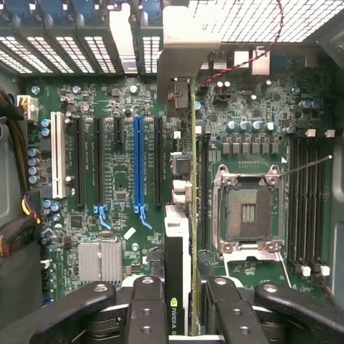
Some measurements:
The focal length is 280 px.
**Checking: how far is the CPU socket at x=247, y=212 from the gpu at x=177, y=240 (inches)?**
Looks like 7.7 in.

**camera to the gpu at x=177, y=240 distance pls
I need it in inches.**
4.8 in from the camera.

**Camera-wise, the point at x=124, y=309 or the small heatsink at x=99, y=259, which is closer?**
Pretty sure it's the point at x=124, y=309.

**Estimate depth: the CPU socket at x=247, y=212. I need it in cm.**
Looks like 30.1 cm.

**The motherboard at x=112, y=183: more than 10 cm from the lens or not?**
yes

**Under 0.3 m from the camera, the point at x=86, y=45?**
yes

